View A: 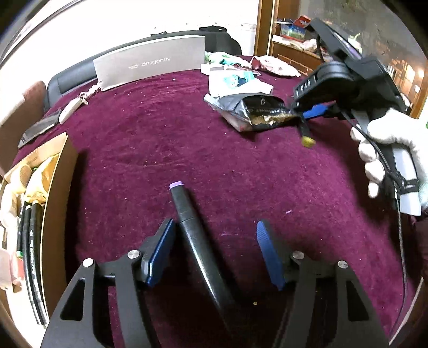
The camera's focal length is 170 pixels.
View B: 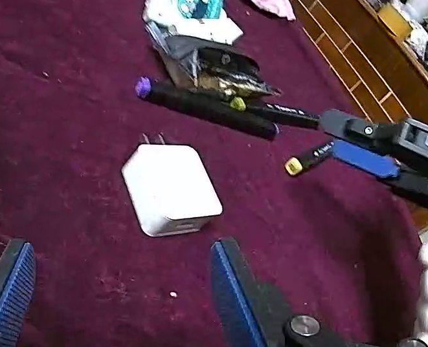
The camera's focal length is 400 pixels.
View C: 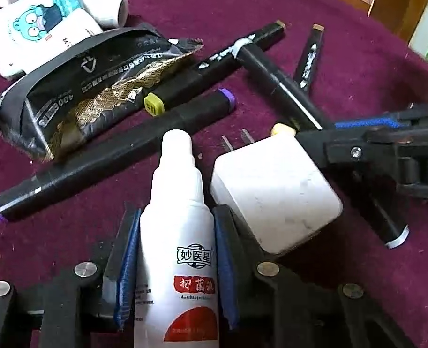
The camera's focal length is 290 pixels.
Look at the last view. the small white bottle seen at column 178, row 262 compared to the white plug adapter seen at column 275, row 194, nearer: The small white bottle.
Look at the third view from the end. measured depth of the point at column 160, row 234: 9.3 cm.
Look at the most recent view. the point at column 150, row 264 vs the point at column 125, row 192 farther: The point at column 125, row 192.
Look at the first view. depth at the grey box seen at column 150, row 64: 30.6 cm.
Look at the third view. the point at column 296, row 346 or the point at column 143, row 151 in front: The point at column 296, row 346.
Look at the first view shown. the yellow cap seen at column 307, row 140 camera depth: 18.6 cm.
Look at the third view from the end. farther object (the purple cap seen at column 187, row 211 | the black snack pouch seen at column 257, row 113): The black snack pouch.
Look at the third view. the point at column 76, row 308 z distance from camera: 6.0 cm.
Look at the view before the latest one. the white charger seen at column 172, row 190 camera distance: 22.1 cm.
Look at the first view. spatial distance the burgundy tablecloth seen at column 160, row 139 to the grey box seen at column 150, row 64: 28.1 cm.
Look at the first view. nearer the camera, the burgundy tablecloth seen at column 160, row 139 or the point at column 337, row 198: The point at column 337, row 198.
